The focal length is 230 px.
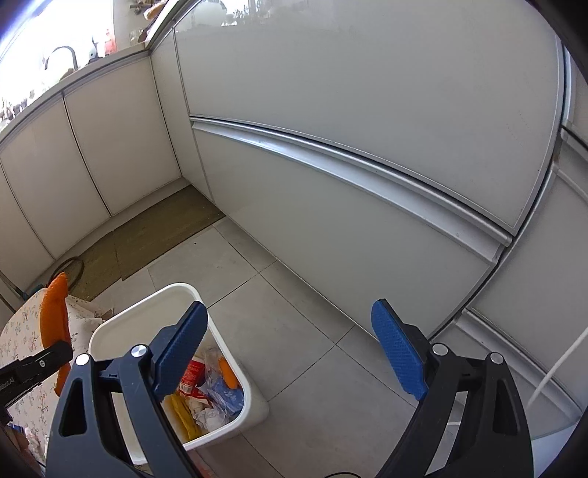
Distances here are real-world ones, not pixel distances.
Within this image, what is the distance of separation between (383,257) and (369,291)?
8.2cm

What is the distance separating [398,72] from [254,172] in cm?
32.5

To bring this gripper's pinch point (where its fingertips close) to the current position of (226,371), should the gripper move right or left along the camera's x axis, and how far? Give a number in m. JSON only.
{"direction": "left", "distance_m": 0.118}

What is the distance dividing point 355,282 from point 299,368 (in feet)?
0.816

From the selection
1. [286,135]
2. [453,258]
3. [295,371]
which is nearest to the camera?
[453,258]

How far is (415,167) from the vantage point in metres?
0.179

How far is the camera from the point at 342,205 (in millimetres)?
285

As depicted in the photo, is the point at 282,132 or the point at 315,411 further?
the point at 315,411

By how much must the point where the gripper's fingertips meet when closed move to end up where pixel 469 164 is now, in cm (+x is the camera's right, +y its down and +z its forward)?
(14.6, -10.1, 0.5)

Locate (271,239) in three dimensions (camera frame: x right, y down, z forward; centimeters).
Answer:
(-4.2, -0.9, 52.5)

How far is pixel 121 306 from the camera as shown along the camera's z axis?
0.575 m

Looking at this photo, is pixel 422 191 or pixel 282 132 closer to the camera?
pixel 422 191

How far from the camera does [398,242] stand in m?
0.243

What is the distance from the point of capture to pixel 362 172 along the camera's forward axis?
23.5cm

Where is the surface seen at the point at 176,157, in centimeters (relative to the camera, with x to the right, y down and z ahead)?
(-52.5, -39.9, 90.4)

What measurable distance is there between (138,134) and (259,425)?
1.081m

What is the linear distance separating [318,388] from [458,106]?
51.6 cm

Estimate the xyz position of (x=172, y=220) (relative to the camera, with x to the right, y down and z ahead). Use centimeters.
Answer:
(-49.9, -9.7, 86.8)

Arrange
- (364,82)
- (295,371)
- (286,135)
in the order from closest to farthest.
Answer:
1. (364,82)
2. (286,135)
3. (295,371)

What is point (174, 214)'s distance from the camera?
89.8cm

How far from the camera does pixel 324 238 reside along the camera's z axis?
0.361m

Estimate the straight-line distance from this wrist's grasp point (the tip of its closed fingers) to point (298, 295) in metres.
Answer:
0.467

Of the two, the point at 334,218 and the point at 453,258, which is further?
the point at 334,218

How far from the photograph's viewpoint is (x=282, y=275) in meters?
0.633

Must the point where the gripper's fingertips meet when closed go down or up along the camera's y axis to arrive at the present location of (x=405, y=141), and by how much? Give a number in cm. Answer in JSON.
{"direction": "up", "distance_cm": 13.0}

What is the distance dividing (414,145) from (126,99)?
100.7 cm

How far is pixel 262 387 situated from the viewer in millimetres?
421
